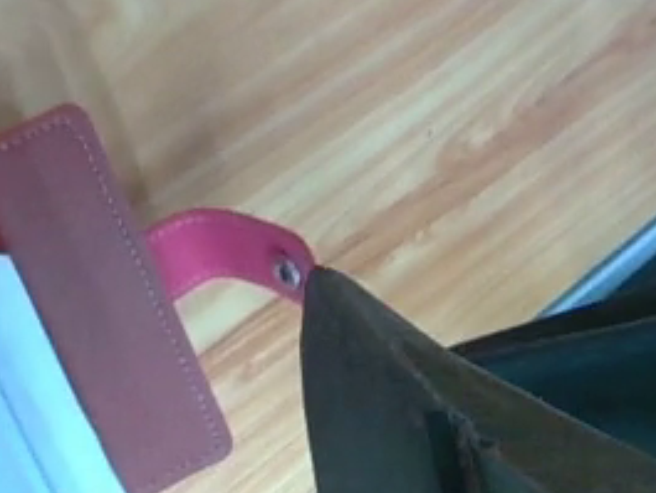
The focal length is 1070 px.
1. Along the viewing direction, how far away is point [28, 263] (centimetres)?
Point [28, 263] has a depth from the camera of 25 cm.
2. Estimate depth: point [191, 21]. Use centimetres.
Point [191, 21] appears at a camera distance of 29 cm.
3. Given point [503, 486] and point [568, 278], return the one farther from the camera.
Between point [503, 486] and point [568, 278], the greater distance from the camera belongs to point [568, 278].
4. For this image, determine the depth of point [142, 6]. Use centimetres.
Measured from the camera, point [142, 6] is 28 cm away.
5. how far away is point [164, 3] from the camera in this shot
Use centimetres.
From the lens, point [164, 3] is about 28 cm away.
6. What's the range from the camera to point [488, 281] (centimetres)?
The depth of point [488, 281] is 39 cm.
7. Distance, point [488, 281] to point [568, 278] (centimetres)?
The distance separating point [488, 281] and point [568, 278] is roughly 4 cm.
